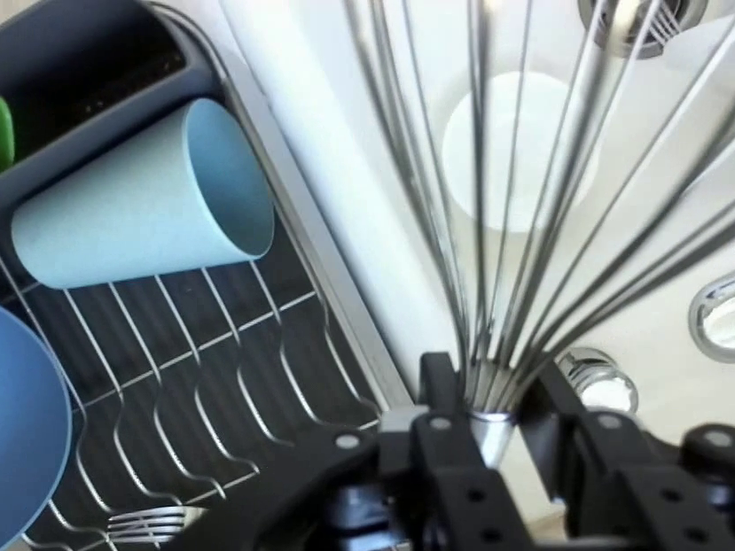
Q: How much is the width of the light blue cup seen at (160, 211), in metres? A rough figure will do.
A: About 0.07 metres.
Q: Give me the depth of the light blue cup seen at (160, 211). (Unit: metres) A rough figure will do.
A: About 0.32 metres.
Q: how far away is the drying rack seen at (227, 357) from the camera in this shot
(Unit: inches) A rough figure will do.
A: About 17 inches.
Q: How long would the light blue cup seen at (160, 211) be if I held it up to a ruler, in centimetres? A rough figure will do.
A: About 14 centimetres.
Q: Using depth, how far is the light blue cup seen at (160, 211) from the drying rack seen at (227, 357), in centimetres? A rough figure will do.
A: About 13 centimetres.
